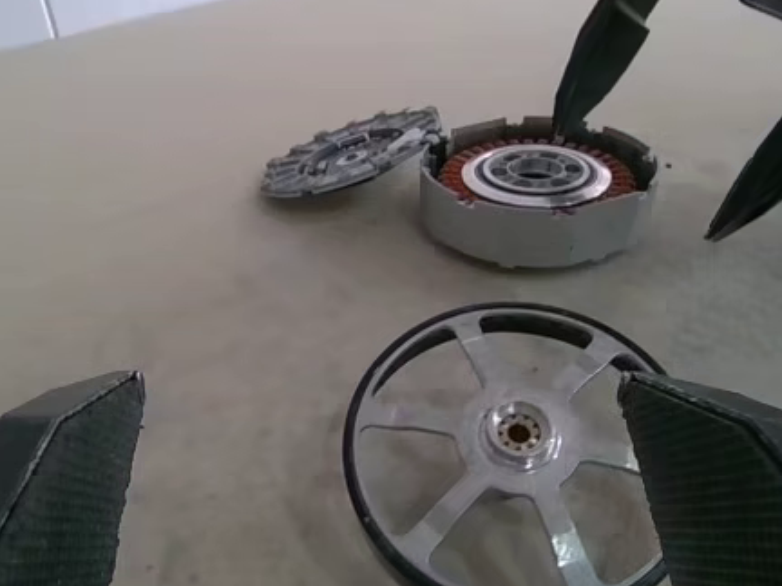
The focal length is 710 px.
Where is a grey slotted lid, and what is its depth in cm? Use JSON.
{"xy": [352, 156], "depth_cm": 33.2}
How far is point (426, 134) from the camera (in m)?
0.332
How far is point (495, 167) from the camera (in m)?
0.302
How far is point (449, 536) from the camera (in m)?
0.181
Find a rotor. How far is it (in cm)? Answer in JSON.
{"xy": [511, 458], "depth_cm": 18.0}
